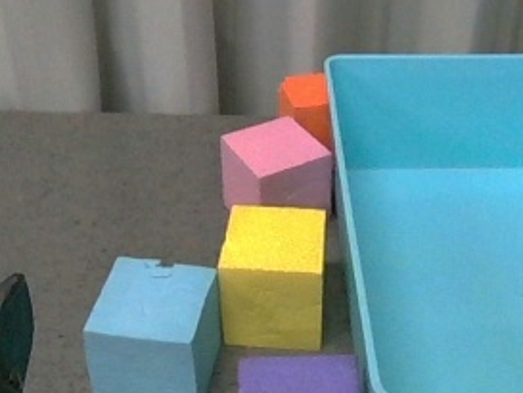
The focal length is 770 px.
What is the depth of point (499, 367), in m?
0.45
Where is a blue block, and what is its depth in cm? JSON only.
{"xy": [154, 324], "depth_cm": 40.7}
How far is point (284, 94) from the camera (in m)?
0.63
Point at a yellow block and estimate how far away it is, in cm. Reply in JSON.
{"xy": [272, 254], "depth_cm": 44.4}
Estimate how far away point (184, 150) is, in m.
0.66
